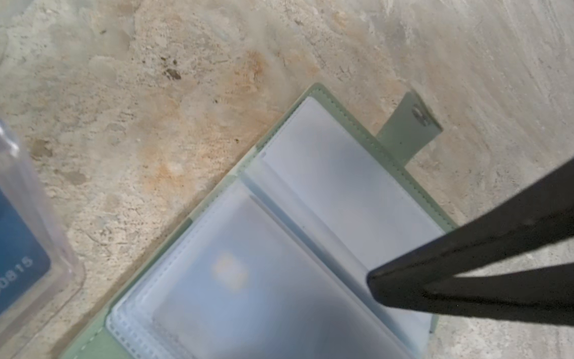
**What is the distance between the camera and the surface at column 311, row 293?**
I'd estimate 12.1 centimetres.

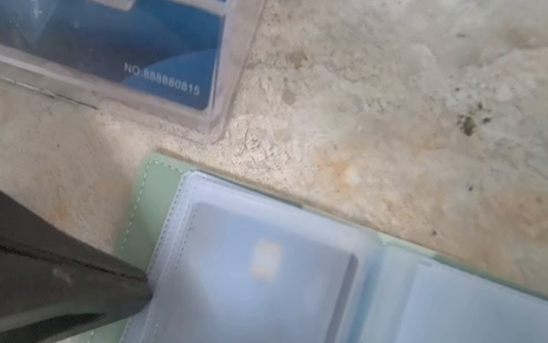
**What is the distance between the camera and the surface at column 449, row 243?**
I'd estimate 13.4 centimetres.

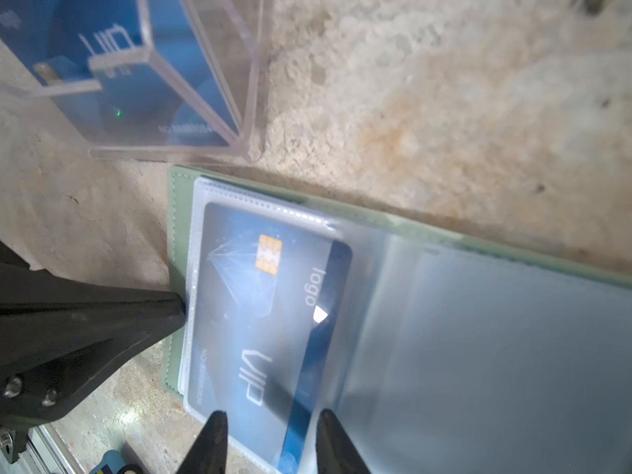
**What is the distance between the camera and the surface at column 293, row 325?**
I'd estimate 9.2 centimetres.

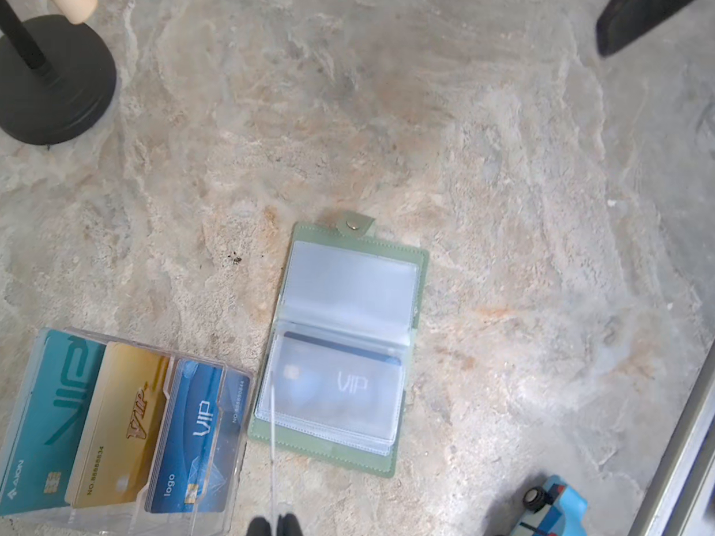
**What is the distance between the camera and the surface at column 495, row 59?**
I'd estimate 39.4 centimetres.

